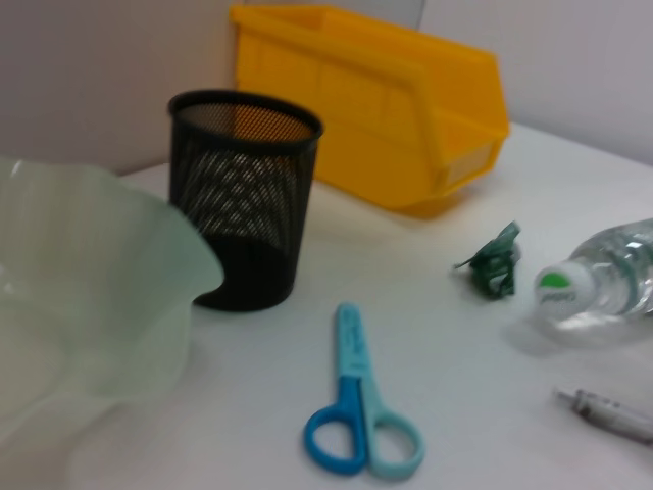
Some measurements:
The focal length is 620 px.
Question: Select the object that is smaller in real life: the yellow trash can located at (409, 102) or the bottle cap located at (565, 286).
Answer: bottle cap

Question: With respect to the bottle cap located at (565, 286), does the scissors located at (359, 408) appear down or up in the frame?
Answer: down

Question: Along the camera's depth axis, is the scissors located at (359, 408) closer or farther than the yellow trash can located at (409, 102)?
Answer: closer

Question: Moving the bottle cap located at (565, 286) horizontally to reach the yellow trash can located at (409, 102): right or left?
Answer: left

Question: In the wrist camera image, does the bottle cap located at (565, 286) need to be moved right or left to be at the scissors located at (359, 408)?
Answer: left

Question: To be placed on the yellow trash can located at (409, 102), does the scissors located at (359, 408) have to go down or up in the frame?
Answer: up

